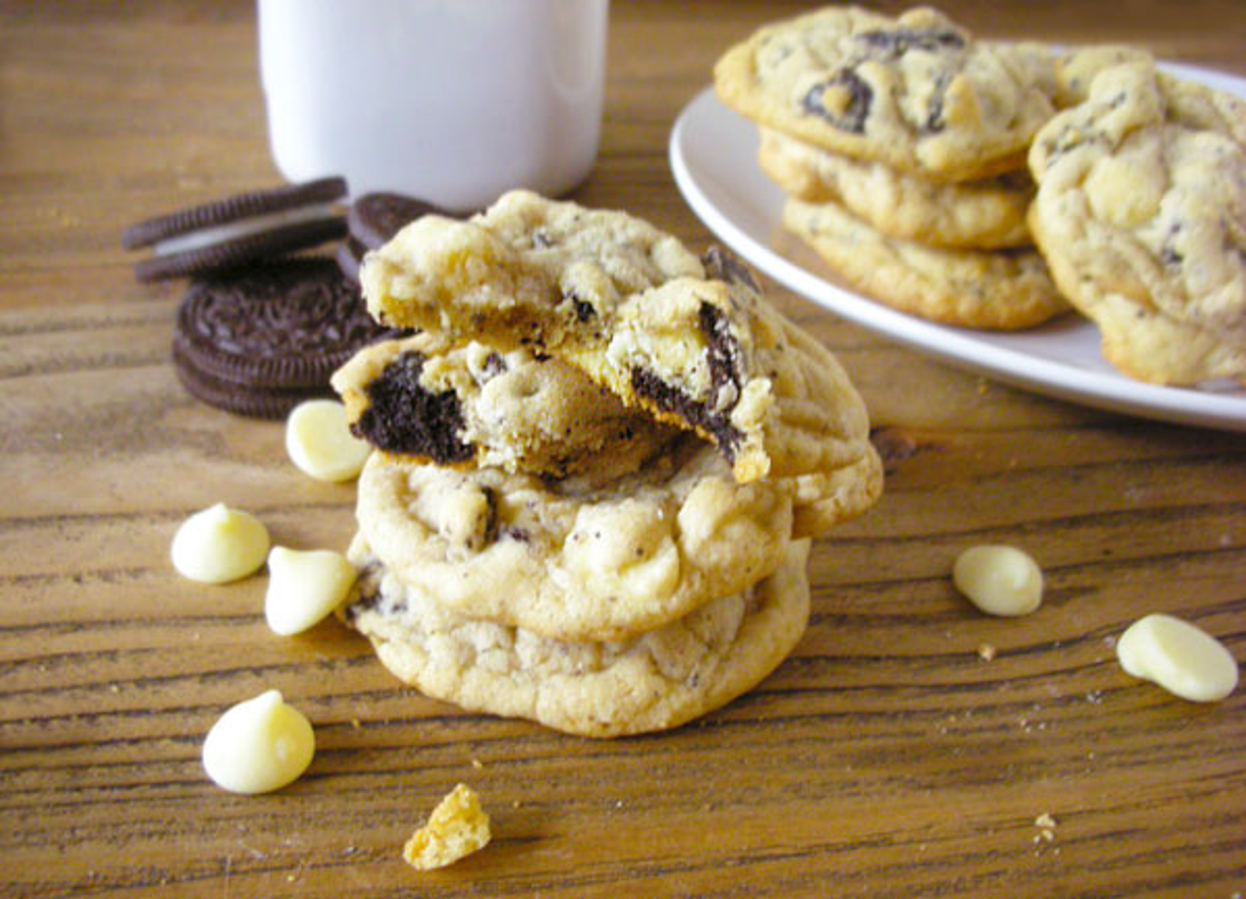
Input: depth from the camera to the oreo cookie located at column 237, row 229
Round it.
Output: 13 inches.
